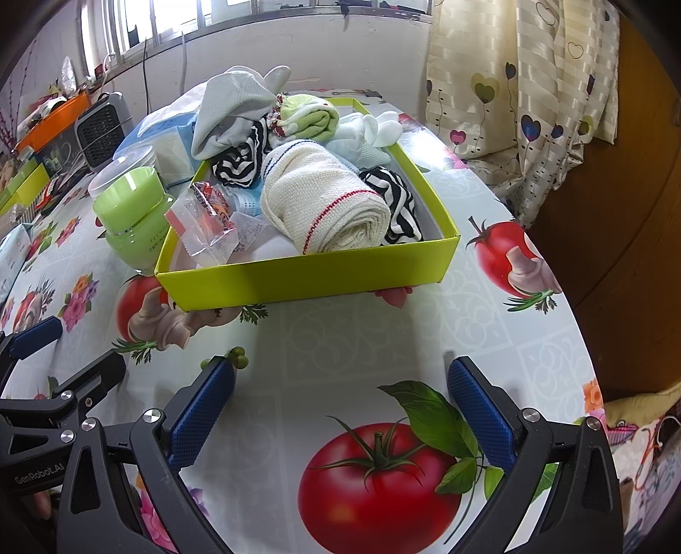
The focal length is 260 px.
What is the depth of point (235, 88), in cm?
14.1
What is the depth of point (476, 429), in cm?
7.8
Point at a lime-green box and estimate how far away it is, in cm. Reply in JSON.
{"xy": [327, 274], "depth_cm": 11.9}
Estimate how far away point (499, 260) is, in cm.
15.1
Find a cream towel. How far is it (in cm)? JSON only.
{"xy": [313, 199], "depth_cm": 10.5}
